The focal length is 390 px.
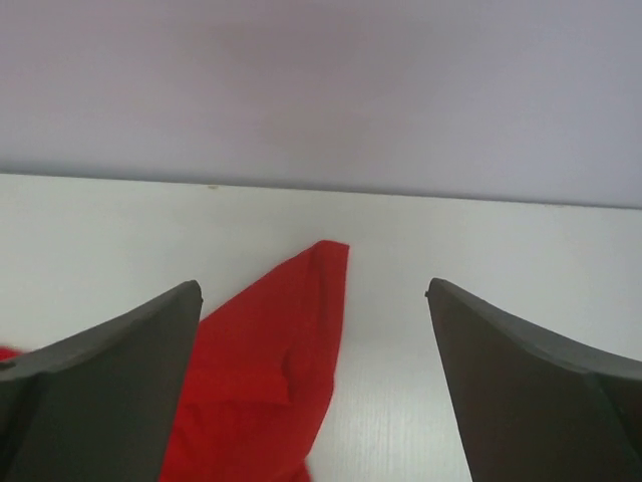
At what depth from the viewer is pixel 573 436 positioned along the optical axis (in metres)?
0.068

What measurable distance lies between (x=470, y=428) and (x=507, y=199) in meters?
0.304

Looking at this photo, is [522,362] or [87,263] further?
[87,263]

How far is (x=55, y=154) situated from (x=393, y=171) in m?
0.305

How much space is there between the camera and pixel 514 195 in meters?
0.356

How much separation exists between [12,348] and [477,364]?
0.381 metres

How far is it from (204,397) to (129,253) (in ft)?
0.463

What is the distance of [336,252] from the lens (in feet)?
1.118

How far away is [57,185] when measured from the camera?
36.3 cm

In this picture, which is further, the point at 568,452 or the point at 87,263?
the point at 87,263

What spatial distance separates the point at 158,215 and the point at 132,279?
6.1cm

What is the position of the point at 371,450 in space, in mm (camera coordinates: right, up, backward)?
(38, -158, -301)

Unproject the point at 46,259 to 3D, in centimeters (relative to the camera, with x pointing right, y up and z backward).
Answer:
(-24.6, -1.2, -34.6)

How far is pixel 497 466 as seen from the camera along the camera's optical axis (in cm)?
9.2

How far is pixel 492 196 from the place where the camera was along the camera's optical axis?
0.361 metres

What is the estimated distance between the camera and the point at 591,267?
33.3 centimetres

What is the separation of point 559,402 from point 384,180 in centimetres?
29.5

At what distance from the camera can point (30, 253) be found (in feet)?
1.140

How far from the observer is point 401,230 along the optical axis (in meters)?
0.346

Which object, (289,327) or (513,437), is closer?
(513,437)

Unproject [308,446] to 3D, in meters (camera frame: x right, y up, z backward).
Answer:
(-0.011, -0.155, -0.302)
